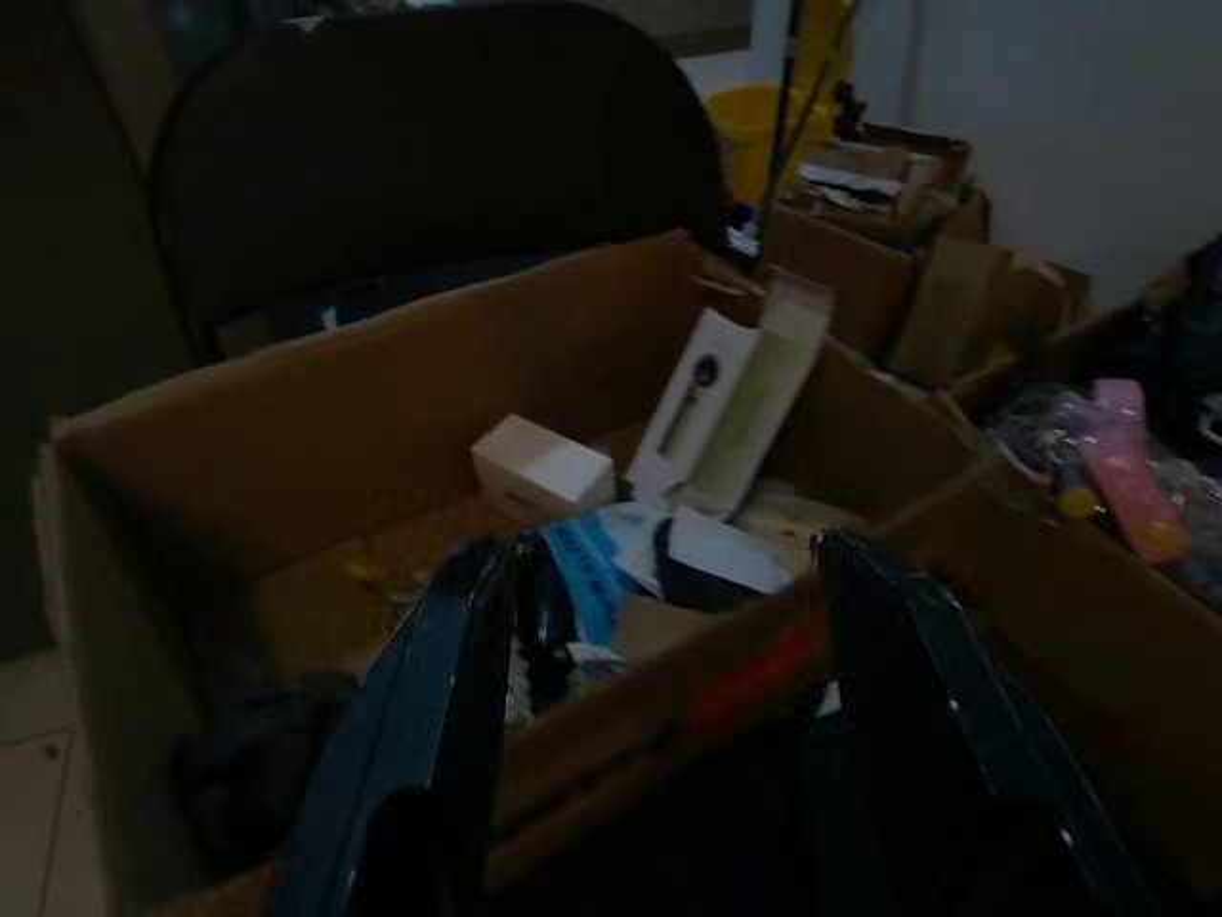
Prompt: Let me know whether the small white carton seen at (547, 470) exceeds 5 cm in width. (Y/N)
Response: Y.

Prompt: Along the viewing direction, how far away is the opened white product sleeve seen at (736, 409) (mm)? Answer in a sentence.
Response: Looking through the camera, the opened white product sleeve seen at (736, 409) is about 521 mm away.

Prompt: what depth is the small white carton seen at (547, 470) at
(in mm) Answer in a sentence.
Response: The small white carton seen at (547, 470) sits 552 mm from the camera.

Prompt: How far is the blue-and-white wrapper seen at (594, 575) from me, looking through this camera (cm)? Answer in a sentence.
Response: The depth of the blue-and-white wrapper seen at (594, 575) is 50.2 cm.

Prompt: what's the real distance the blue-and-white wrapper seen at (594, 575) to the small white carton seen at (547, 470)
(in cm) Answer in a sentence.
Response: Going straight from the blue-and-white wrapper seen at (594, 575) to the small white carton seen at (547, 470) covers 9.0 cm.

